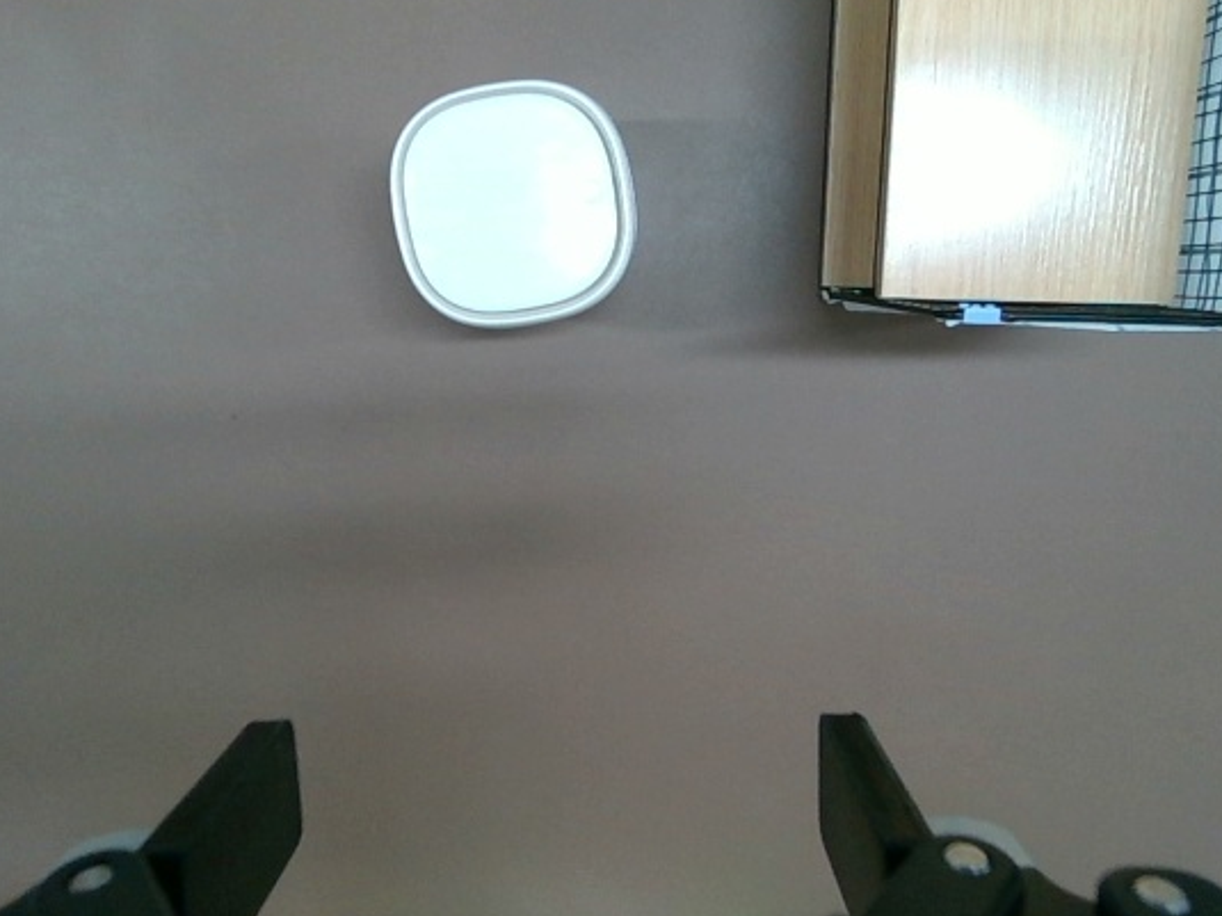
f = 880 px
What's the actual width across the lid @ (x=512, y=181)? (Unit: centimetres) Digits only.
13.3

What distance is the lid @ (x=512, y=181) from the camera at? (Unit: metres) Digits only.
0.482

